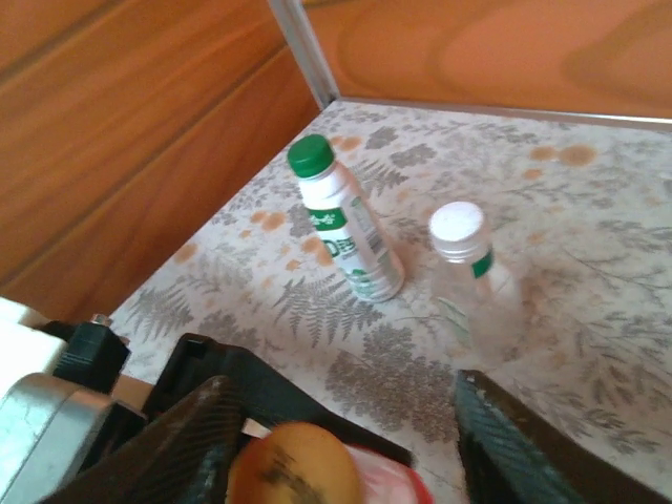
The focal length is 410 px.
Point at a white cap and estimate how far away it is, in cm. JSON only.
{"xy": [458, 226], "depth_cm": 28.1}
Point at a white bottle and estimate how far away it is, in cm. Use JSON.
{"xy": [347, 225], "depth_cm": 38.3}
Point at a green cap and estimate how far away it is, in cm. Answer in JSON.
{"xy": [311, 156], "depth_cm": 34.5}
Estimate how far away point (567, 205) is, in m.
0.453
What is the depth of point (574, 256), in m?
0.410
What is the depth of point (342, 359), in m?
0.443
